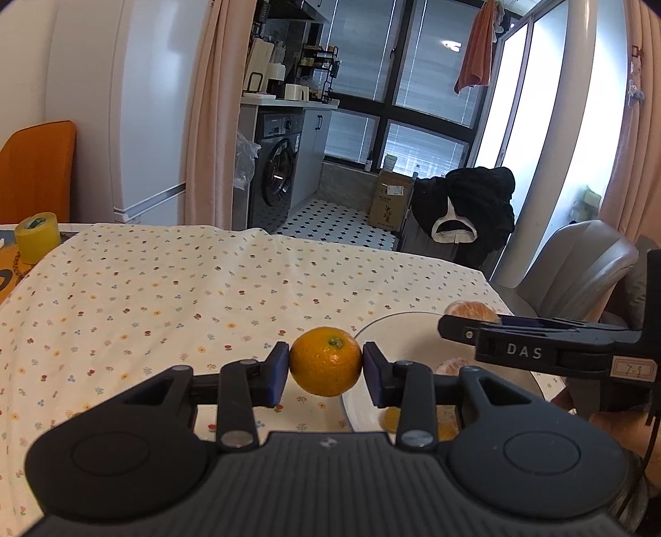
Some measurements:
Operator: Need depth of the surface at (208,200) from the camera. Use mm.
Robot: 1131 mm
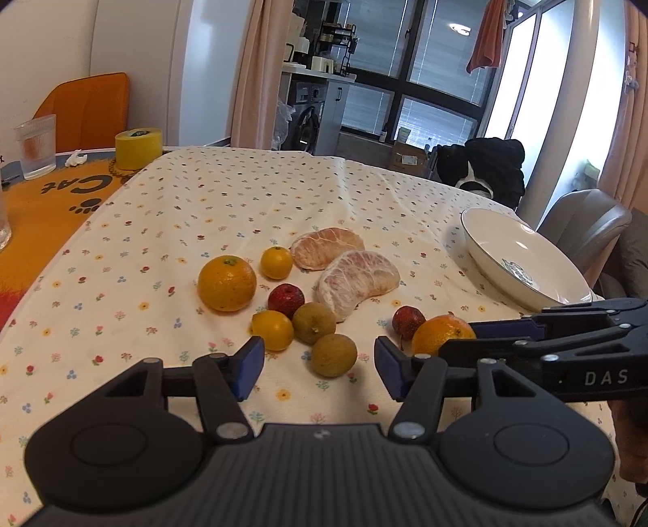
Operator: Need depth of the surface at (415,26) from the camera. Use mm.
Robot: 1938 mm
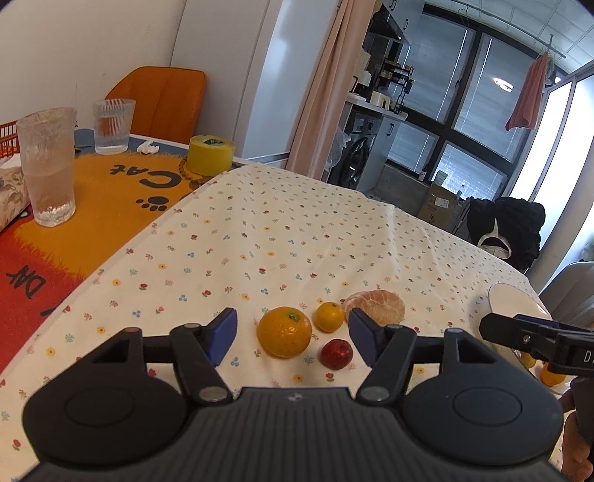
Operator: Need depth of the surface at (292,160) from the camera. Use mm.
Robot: 1202 mm
